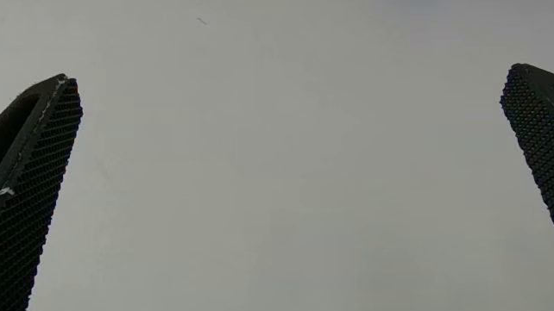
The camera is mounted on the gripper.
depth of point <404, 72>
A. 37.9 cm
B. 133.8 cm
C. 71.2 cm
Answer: A
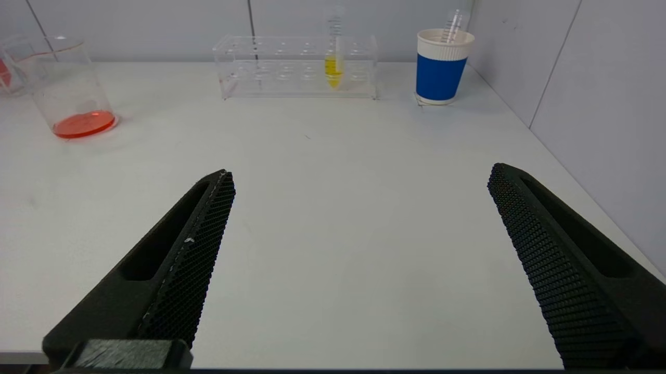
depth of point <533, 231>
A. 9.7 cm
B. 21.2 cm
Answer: A
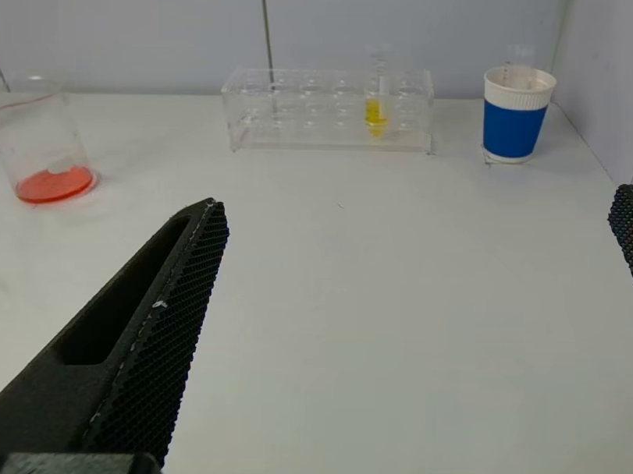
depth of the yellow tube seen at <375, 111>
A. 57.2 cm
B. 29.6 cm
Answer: A
